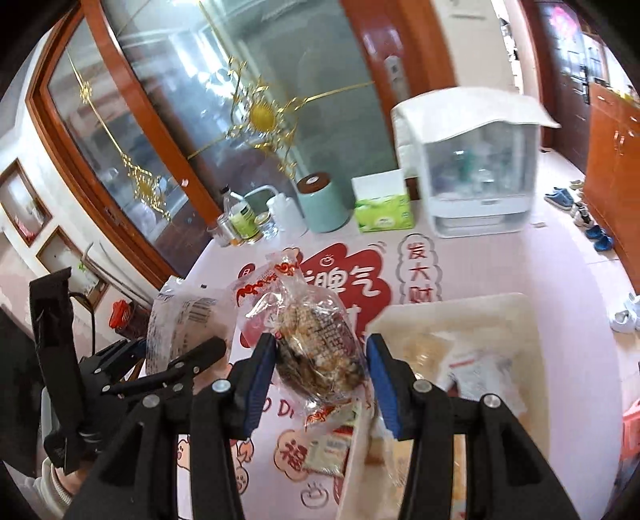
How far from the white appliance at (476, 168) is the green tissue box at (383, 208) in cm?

22.9 centimeters

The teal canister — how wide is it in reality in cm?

10.4 centimeters

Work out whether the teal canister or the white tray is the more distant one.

the teal canister

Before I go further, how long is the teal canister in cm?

16.0 centimeters

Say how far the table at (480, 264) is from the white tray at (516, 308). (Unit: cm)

15.5 centimeters

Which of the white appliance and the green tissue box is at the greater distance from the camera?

the green tissue box

